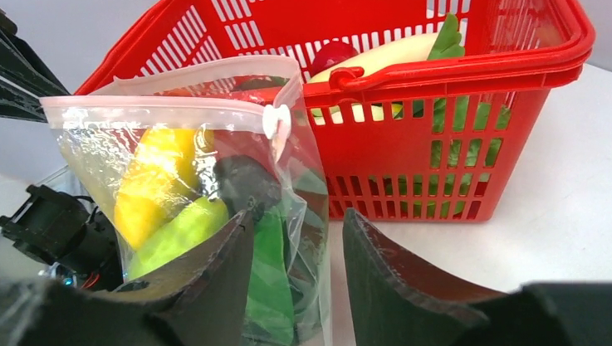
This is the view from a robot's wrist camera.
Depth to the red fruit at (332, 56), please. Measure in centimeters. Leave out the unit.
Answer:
51.2
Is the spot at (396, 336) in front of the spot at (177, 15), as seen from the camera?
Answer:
Yep.
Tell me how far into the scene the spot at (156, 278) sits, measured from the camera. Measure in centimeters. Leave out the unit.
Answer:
7.9
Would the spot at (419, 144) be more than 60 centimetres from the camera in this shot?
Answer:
Nope.
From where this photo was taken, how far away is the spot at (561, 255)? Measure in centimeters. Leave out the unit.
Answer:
36.5
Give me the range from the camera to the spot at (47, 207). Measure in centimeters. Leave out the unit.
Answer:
45.2
